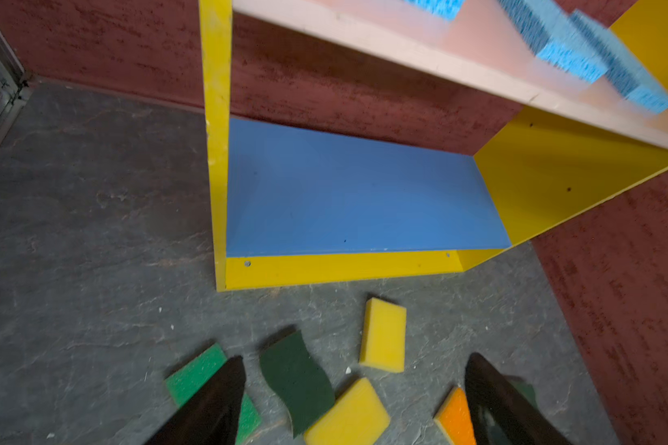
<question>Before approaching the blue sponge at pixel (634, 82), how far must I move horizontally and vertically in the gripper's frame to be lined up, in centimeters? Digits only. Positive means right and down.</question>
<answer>(26.7, -7.4)</answer>
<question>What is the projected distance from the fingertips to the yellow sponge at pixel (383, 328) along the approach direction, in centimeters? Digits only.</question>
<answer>27.0</answer>
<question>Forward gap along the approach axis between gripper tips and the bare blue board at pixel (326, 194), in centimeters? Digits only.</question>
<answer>31.2</answer>
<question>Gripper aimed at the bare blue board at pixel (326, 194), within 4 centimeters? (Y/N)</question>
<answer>N</answer>
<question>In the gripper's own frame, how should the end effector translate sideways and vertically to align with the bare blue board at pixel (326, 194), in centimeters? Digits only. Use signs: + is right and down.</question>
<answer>(-4.1, 7.1)</answer>
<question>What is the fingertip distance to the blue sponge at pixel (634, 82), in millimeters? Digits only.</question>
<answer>356</answer>
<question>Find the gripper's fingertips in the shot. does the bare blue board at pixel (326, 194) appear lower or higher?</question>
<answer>higher</answer>
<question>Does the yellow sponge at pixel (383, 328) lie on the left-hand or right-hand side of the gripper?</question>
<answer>right</answer>
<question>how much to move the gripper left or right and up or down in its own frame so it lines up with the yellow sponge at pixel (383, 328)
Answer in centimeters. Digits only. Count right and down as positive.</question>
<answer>(4.9, 28.4)</answer>
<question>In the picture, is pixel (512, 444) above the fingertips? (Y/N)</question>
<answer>N</answer>
